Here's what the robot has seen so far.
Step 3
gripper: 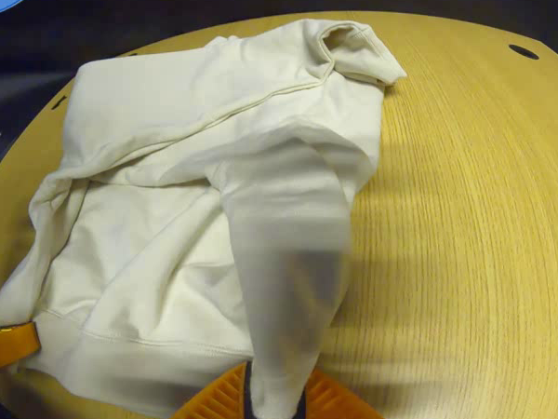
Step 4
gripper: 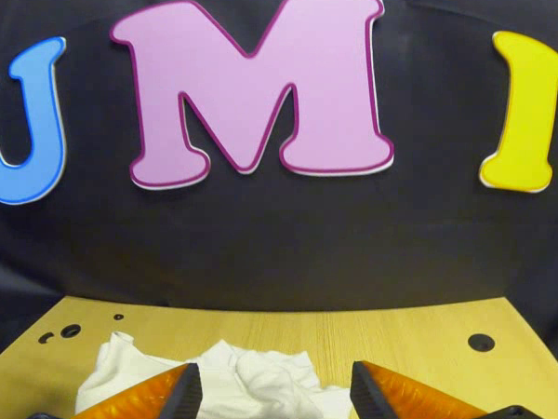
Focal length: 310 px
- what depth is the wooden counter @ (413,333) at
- About 0.460 m.
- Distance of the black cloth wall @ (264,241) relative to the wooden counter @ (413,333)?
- It comes to 0.333 m.
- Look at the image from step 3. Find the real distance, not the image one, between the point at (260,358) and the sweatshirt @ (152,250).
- About 0.100 m apart.
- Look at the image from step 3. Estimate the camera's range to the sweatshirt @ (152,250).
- That's 0.171 m.
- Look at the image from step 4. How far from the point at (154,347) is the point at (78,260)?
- Estimated: 0.254 m.
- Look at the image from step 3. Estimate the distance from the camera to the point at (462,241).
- Somewhere near 0.166 m.
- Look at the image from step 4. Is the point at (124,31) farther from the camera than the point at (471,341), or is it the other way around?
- Probably the point at (471,341).
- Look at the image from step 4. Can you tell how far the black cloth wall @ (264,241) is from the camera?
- It's 0.453 m away.
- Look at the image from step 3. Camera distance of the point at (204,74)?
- It's roughly 0.316 m from the lens.
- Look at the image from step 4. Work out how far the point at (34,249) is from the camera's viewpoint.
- Roughly 0.477 m.
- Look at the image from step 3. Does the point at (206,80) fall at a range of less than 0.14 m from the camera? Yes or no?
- no
